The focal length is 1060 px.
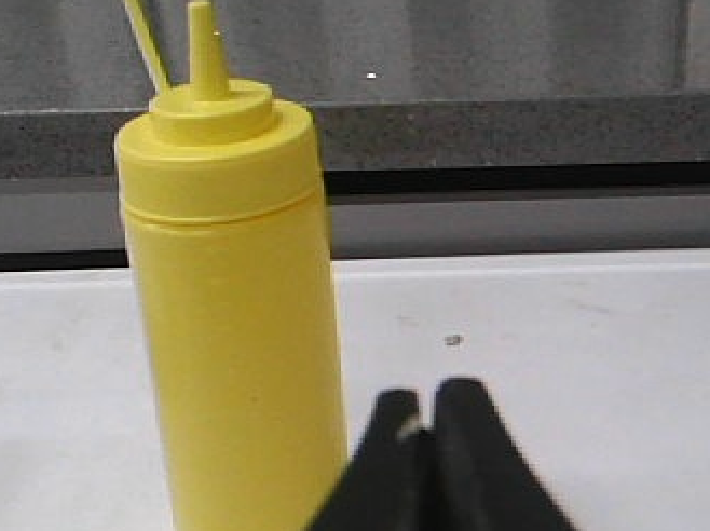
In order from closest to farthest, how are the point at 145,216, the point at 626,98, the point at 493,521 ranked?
1. the point at 493,521
2. the point at 145,216
3. the point at 626,98

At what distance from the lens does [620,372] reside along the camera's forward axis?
485 mm

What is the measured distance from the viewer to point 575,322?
1.731 ft

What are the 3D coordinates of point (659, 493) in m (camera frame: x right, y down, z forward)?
(0.117, 0.087, 0.411)

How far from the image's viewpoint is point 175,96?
0.330 metres

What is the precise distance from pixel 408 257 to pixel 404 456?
52.6 cm

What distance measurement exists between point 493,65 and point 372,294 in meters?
0.155

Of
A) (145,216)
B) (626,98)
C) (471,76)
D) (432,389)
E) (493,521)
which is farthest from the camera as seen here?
(471,76)

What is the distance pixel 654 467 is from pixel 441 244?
22.3 cm

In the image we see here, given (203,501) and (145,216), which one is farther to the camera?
(203,501)

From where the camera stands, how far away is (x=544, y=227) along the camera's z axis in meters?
0.603

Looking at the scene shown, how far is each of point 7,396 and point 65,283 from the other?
0.367 feet

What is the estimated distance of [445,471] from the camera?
3.69 inches

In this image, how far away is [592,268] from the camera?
57.7 cm

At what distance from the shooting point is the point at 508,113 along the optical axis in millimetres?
555

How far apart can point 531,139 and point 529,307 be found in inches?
3.56

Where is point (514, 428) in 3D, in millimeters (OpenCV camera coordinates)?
(68, 69, 454)

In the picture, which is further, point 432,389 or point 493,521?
point 432,389

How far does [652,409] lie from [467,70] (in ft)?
0.791

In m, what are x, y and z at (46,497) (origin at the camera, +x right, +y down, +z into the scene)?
(-0.121, 0.090, 0.440)

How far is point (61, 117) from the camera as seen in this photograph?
0.584m

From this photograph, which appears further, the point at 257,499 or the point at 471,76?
the point at 471,76

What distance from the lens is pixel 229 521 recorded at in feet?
1.184
